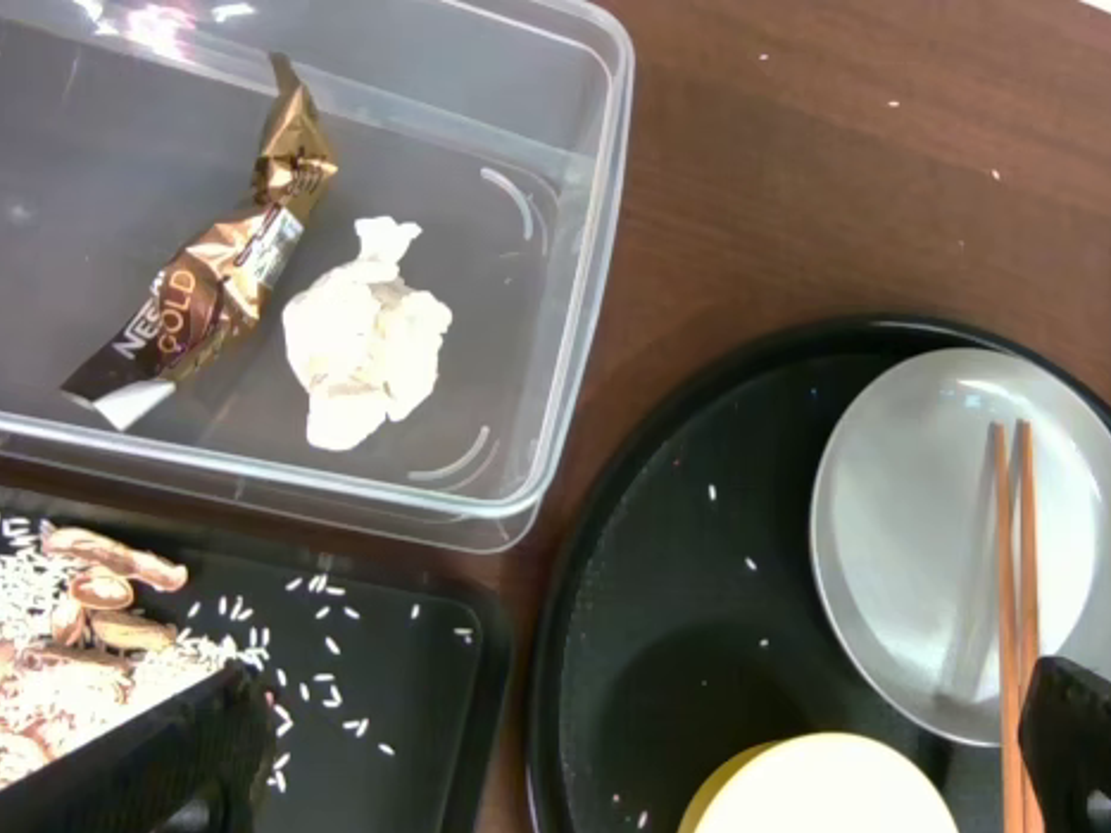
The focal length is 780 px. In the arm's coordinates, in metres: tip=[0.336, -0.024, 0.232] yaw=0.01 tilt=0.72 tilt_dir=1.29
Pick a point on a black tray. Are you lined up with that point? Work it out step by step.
Black tray: at (691, 662)
Spot straight below the gripper: (508, 637)
Offset right in the image ≈ 0.081 m
Offset up in the image ≈ -0.011 m
Image right, in the arm's axes = (cos(yaw), sin(yaw)) = (cos(0.01), sin(0.01)) = (1.000, 0.010)
Image up, in the arm's axes = (-sin(yaw), cos(yaw)) = (-0.010, 1.000)
Move = offset right * image right + offset up * image up = 0.081 * (1.000, 0.010) + (-0.011) * (-0.010, 1.000) = (0.081, -0.010) m
Target = tip + move = (0.336, -0.024) + (0.081, -0.010) = (0.417, -0.034) m
Distance to move = sqrt(0.081^2 + (-0.010)^2) = 0.082 m
Lined up (within 0.02 m)? 0.082 >= 0.02, so no
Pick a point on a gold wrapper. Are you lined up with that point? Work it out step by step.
Gold wrapper: at (215, 282)
Spot straight below the gripper: (508, 637)
Offset right in the image ≈ -0.120 m
Offset up in the image ≈ 0.131 m
Image right, in the arm's axes = (cos(yaw), sin(yaw)) = (cos(0.01), sin(0.01)) = (1.000, 0.010)
Image up, in the arm's axes = (-sin(yaw), cos(yaw)) = (-0.010, 1.000)
Move = offset right * image right + offset up * image up = -0.120 * (1.000, 0.010) + 0.131 * (-0.010, 1.000) = (-0.121, 0.130) m
Target = tip + move = (0.336, -0.024) + (-0.121, 0.130) = (0.215, 0.106) m
Distance to move = sqrt((-0.121)^2 + 0.130^2) = 0.178 m
Lined up (within 0.02 m)? 0.178 >= 0.02, so no
